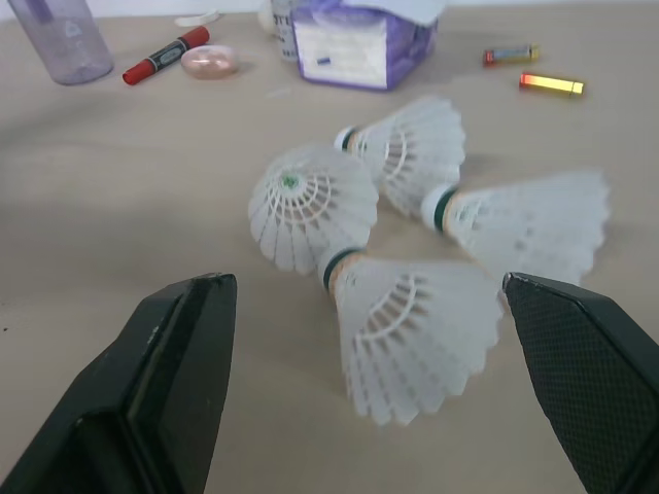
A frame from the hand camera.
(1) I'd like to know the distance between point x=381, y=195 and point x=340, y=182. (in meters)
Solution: roughly 0.048 m
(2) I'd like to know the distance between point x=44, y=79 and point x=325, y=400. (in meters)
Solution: roughly 0.526 m
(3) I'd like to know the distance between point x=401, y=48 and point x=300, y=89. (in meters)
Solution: roughly 0.104 m
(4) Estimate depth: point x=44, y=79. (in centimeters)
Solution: It's about 47.0 cm away.
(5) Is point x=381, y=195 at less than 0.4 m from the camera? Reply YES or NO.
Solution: YES
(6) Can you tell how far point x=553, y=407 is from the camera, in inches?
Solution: 3.1 in or so.
